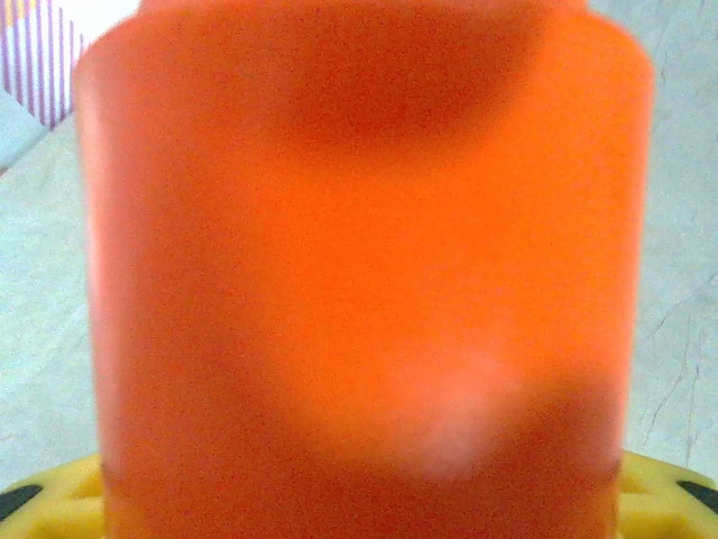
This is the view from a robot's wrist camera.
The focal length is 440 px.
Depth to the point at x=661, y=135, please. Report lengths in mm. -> 275
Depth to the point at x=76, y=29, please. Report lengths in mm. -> 412
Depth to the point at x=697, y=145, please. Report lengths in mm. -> 266
